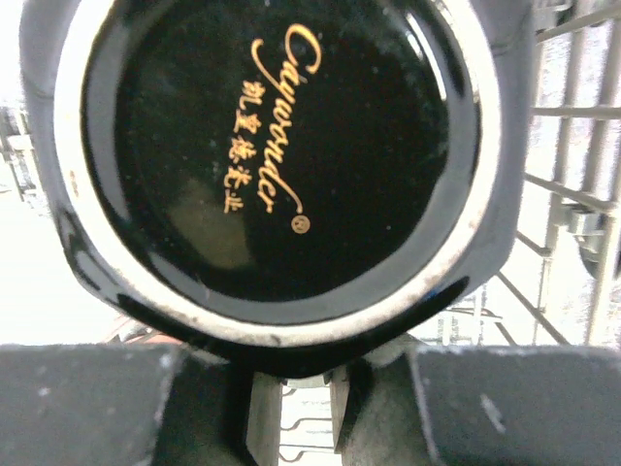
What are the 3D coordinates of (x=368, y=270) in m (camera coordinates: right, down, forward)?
(0.011, 0.007, 0.070)

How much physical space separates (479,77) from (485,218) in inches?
0.95

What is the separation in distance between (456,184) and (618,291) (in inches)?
9.12

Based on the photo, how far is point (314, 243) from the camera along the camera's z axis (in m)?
0.07

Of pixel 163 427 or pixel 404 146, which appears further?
pixel 404 146

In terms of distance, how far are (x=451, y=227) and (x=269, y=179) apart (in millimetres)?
34

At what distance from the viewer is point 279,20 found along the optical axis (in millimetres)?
62

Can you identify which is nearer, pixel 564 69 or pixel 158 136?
pixel 158 136

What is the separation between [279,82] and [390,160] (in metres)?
0.02

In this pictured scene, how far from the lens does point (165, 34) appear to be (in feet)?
0.20

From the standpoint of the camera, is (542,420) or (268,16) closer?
(542,420)

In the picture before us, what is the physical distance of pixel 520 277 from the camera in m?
0.23

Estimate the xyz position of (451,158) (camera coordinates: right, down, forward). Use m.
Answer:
(0.025, -0.013, 0.066)

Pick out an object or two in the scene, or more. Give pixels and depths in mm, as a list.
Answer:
- black mug (277, 146): 66 mm

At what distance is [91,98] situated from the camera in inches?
2.40

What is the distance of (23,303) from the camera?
0.857 feet

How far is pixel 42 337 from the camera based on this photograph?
269 millimetres

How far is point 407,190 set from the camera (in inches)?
2.65
